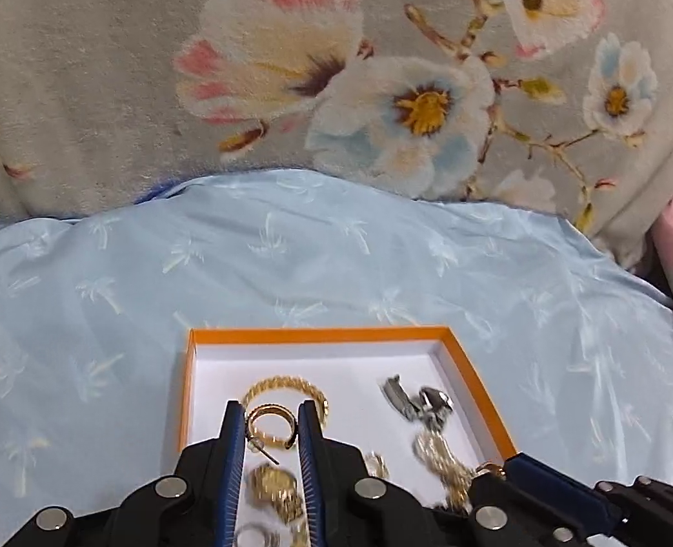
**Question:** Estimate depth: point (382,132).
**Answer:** It's 42.0 cm away.

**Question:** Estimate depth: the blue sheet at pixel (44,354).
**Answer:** It's 23.5 cm away.

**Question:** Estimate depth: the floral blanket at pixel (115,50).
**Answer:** It's 28.6 cm away.

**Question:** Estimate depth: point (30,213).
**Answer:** It's 35.6 cm away.

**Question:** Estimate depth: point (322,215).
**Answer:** It's 40.7 cm away.

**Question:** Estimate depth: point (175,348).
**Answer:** It's 27.8 cm away.

